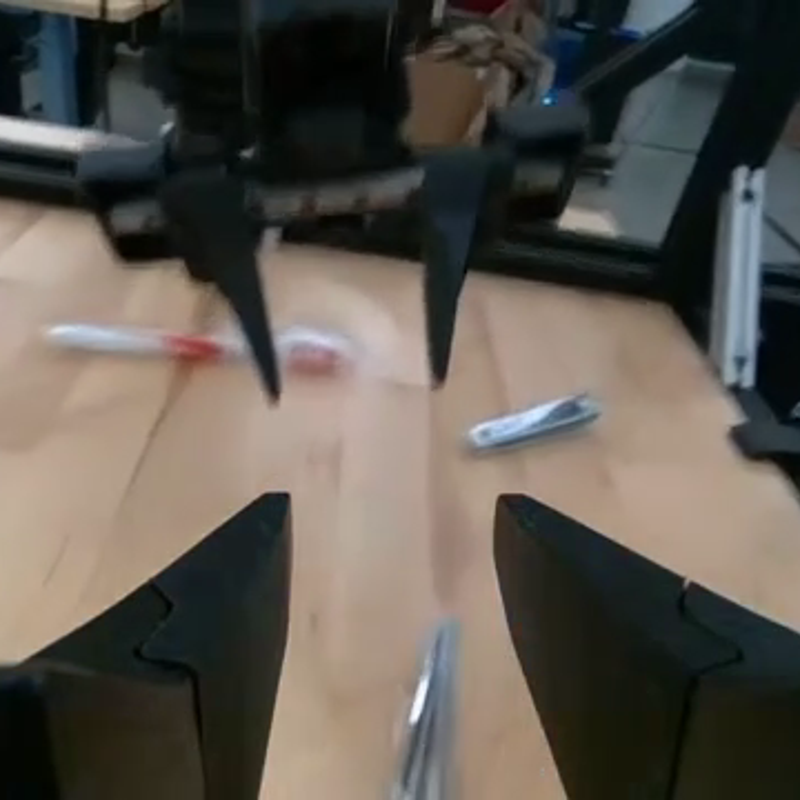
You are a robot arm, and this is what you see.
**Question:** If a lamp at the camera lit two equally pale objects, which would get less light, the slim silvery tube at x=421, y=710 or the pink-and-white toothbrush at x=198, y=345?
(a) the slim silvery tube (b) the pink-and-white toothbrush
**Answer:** (b) the pink-and-white toothbrush

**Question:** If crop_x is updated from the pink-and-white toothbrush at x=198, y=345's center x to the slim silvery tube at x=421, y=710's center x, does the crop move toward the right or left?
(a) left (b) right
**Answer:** (b) right

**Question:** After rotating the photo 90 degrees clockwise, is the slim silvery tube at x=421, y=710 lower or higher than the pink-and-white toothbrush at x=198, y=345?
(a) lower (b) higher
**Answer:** (a) lower

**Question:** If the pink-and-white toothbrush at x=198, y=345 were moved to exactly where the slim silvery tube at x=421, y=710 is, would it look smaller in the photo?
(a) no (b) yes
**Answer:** (a) no

